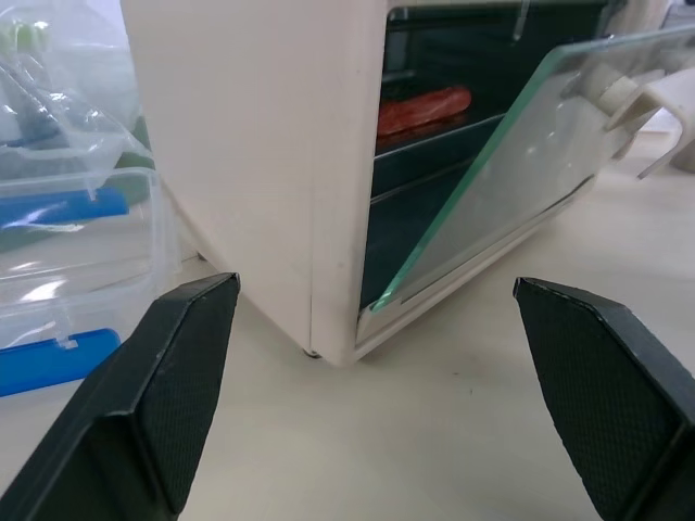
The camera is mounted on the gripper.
How much further from the camera does the point at (353,266) appear to be than the point at (345,150), in mm?
23
How much further from the camera does the point at (363,73) appear to be than the point at (125,436), in mm?
58
How much further from the camera does the point at (366,40) appear to be than the point at (616,344), in mm?
42
Find the distance between the point at (125,436) and the point at (363,73). Measure in mm.
101
